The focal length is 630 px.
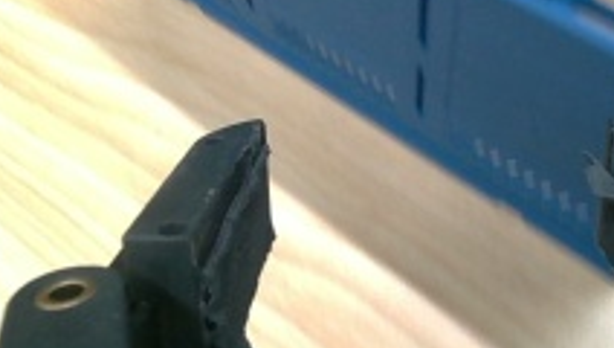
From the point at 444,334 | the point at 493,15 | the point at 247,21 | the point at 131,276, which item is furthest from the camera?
the point at 247,21

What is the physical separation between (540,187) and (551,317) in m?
0.041

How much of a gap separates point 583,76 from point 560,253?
0.270 ft

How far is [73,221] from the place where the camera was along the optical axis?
230 mm

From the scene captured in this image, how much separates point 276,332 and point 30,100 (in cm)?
13.8

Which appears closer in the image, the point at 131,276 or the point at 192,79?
the point at 131,276

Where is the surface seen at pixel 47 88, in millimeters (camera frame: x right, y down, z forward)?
(-101, -34, 260)

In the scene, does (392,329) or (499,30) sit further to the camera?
(392,329)

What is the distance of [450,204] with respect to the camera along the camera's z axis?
216mm

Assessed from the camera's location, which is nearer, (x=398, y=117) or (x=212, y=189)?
(x=212, y=189)

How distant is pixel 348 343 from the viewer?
19.8 cm

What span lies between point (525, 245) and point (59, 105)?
182 millimetres

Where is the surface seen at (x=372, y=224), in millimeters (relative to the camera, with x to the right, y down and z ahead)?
(23, 17, 215)

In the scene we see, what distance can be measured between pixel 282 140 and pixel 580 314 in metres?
0.118

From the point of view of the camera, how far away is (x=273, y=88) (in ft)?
0.811

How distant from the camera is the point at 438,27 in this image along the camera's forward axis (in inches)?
6.52

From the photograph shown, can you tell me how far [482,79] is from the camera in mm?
170

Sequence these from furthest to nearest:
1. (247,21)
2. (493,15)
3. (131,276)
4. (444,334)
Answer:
(247,21) → (444,334) → (493,15) → (131,276)

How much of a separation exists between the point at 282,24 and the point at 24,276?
122 millimetres

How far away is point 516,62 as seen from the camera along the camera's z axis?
0.502 ft

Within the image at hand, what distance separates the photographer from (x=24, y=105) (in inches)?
10.14

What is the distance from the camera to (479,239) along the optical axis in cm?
20.9

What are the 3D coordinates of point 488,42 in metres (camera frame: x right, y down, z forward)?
(0.047, -0.034, 0.155)
